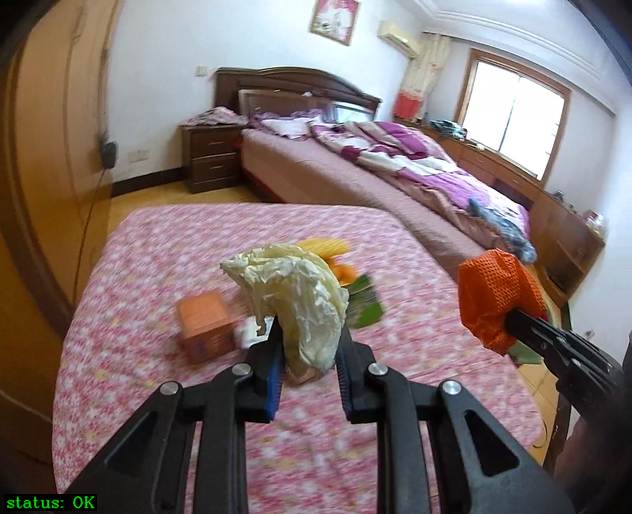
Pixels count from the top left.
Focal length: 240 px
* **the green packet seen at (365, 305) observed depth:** 26.3 centimeters
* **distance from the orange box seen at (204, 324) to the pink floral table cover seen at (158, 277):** 13.9 centimeters
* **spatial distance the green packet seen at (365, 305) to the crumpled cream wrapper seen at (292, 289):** 18.5 centimeters
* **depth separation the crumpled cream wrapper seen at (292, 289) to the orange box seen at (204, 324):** 9.0 centimeters
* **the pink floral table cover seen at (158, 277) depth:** 26.7 centimeters
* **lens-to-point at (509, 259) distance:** 12.8 centimeters
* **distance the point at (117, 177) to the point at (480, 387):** 227.2 centimeters
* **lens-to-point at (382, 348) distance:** 25.0 centimeters
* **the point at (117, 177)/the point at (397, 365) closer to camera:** the point at (397, 365)
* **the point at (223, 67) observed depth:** 139.9 centimeters
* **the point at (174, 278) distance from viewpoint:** 27.1 centimeters
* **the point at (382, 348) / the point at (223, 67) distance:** 218.2 centimeters
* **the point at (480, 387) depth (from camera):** 21.2 centimeters
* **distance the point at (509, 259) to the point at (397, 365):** 16.1 centimeters
